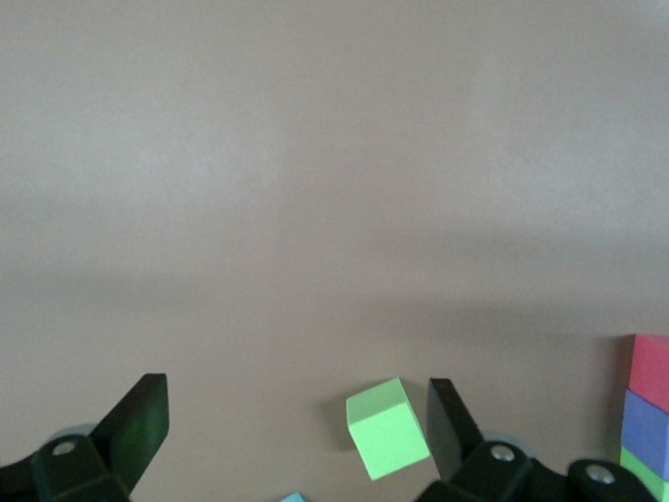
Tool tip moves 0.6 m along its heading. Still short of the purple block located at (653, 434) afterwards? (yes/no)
No.
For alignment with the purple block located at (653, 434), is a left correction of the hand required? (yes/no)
No.
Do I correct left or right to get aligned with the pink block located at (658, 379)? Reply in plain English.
Going by the photo, right.
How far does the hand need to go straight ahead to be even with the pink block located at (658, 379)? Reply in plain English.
0.25 m in the pointing direction.
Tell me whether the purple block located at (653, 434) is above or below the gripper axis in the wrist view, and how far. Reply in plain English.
0.15 m down relative to the gripper axis.
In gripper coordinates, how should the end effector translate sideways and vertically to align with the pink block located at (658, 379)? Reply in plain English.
You'd move 0.33 m right and 0.10 m down.
